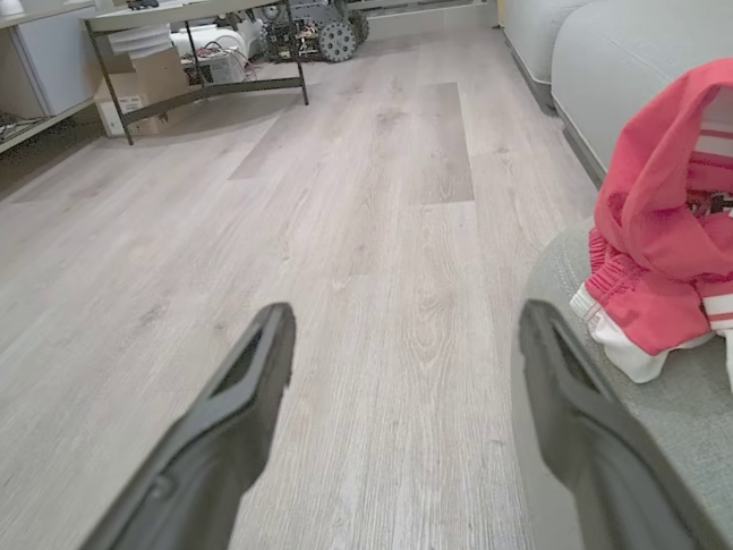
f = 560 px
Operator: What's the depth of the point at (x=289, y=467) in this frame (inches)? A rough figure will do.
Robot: I'd say 31 inches.
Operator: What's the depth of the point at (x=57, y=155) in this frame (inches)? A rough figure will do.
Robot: I'd say 91 inches.
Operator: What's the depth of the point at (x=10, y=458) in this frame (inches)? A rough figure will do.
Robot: I'd say 35 inches.
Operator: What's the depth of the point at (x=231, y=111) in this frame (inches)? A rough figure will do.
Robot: I'd say 98 inches.
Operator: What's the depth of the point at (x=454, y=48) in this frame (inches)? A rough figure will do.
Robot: I'd say 117 inches.
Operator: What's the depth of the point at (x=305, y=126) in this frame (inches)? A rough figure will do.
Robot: I'd say 84 inches.
